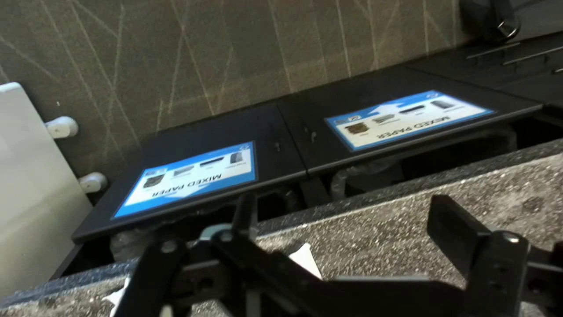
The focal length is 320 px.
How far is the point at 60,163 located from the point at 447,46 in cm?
149.3

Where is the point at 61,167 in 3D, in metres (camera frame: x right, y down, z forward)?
(-0.790, 0.026, 1.155)

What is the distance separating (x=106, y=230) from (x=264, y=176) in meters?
0.303

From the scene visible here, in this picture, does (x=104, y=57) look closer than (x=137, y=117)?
Yes

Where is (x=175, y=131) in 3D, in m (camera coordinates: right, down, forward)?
(-0.370, -0.098, 1.112)

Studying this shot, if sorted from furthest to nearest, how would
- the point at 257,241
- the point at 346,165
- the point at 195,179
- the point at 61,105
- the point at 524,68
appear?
1. the point at 61,105
2. the point at 524,68
3. the point at 195,179
4. the point at 346,165
5. the point at 257,241

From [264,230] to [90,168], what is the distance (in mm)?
1081

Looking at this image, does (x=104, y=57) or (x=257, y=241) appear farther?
(x=104, y=57)

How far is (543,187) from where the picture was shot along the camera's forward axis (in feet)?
1.435

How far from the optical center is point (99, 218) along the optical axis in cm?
63.0

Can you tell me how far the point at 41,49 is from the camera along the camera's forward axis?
1.065 metres

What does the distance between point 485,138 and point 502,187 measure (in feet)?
0.755

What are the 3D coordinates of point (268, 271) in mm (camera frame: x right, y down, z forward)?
(-4, 31, 89)

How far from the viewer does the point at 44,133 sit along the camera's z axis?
1112mm

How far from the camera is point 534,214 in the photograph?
1.492 feet

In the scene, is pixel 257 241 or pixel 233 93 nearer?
pixel 257 241

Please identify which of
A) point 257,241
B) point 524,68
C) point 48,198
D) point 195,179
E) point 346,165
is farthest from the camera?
point 48,198

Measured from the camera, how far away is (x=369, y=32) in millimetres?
1177

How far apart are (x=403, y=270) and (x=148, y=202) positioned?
1.568 ft

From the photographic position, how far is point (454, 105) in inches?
27.43

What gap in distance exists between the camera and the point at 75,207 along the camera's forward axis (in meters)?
1.175

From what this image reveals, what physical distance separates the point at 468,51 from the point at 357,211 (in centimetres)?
95.6

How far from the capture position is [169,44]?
1109 millimetres
